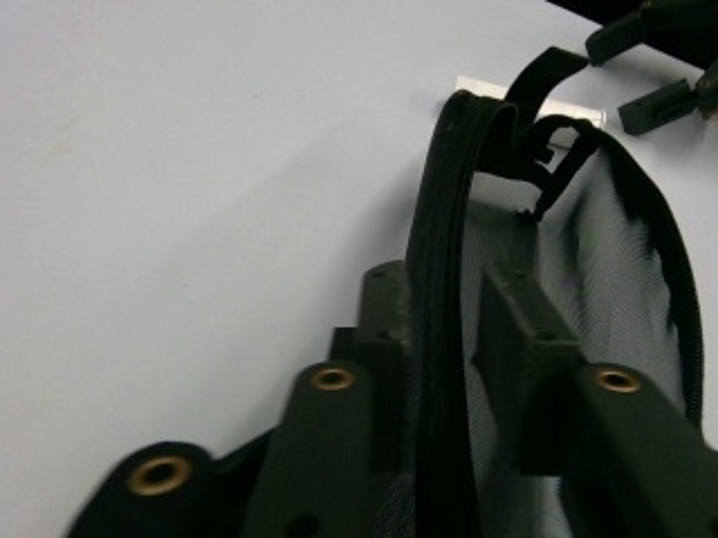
<question>distance from point [261, 328] to point [212, 70] in millimeters?</question>
<answer>176 mm</answer>
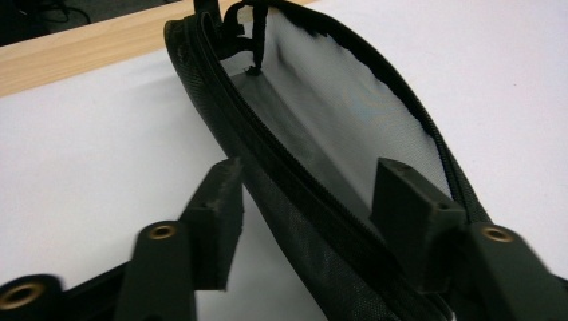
<question>distance from point [173, 82] to point [144, 190] in millimeters?</question>
<answer>94 mm</answer>
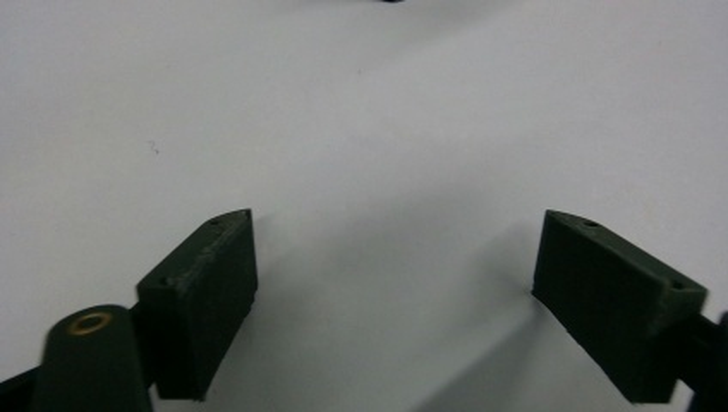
<question>distance from point [443, 292] to point [30, 133] in millimeters?</question>
<answer>151 mm</answer>
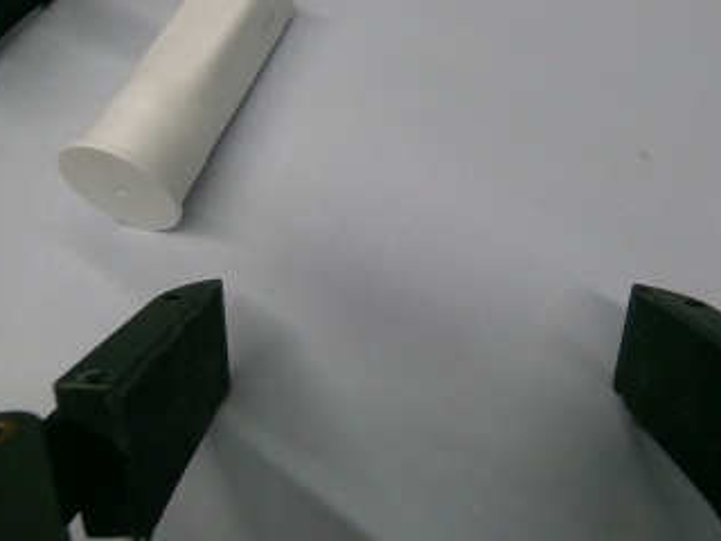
<question>distance from point [98, 129] to point [264, 199] in millimeters?</question>
<answer>39 mm</answer>
